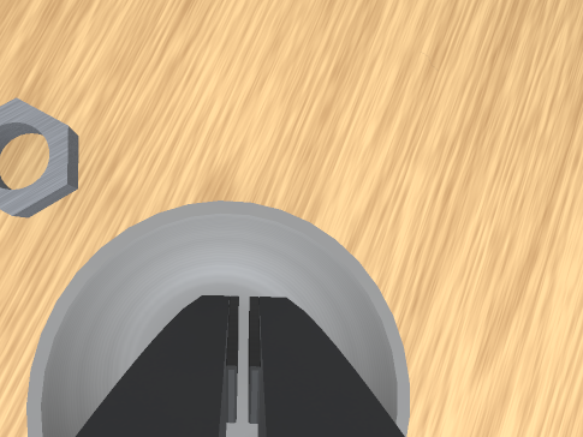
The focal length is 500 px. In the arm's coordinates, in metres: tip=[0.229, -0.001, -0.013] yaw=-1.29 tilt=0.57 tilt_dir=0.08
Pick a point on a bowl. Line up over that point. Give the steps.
Bowl: at (191, 268)
Where the gripper would land: (238, 314)
Offset right in the image: about -0.013 m
Offset up in the image: about 0.012 m
Image right, in the arm's axes = (cos(yaw), sin(yaw)) = (cos(-1.29), sin(-1.29)) = (0.277, -0.961)
Image up, in the arm's axes = (-sin(yaw), cos(yaw)) = (0.961, 0.277)
Move = offset right * image right + offset up * image up = -0.013 * (0.277, -0.961) + 0.012 * (0.961, 0.277) = (0.008, 0.016) m
New position = tip + move = (0.229, -0.001) + (0.008, 0.016) = (0.237, 0.015) m
Length of the move = sqrt(0.008^2 + 0.016^2) = 0.018 m
Lined up to begin with (within 0.02 m)? 0.018 < 0.02, so yes
